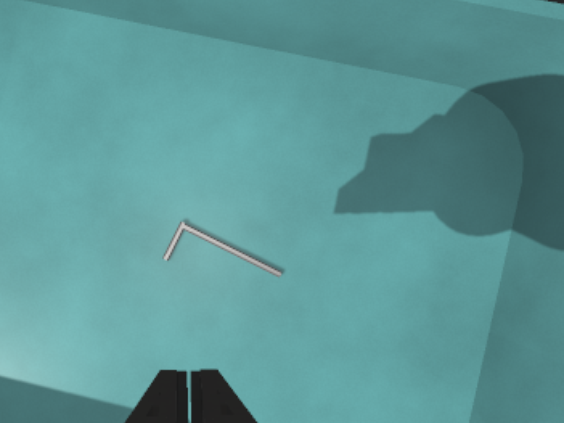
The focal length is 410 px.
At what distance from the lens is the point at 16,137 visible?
0.174 m

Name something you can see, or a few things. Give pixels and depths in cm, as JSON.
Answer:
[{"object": "hex key", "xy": [219, 245], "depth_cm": 18.8}, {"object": "bin", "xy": [261, 123], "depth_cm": 19.9}]

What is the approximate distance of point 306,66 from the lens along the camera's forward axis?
0.206m

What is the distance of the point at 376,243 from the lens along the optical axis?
0.206 metres

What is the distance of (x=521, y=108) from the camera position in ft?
0.705

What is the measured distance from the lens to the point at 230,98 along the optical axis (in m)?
0.197

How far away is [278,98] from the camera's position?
0.202 m

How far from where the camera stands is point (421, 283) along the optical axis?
0.209 meters

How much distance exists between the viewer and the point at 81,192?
0.585 ft
